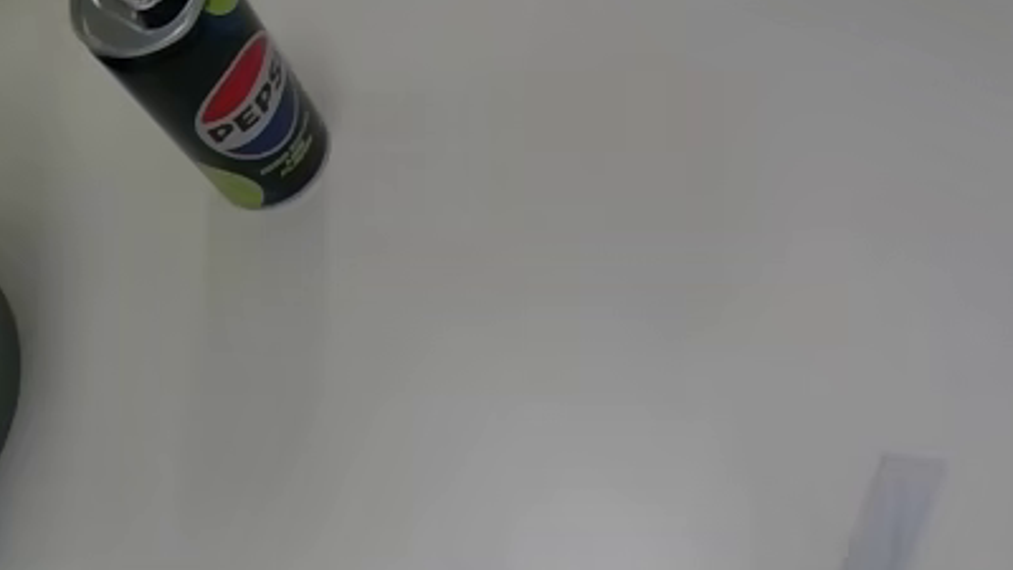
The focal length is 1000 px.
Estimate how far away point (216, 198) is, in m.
0.416
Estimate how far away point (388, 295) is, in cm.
38.7
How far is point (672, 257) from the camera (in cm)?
36.8
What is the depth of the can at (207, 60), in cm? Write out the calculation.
True size ~ 4.8 cm
Opposite edges: (151, 113), (255, 16)
Apparent size = sqrt((255 - 151)**2 + (113 - 16)**2) = 142 px
Distance = focal length * true size / apparent size = 1000 * 4.8 / 142 = 33.8 cm
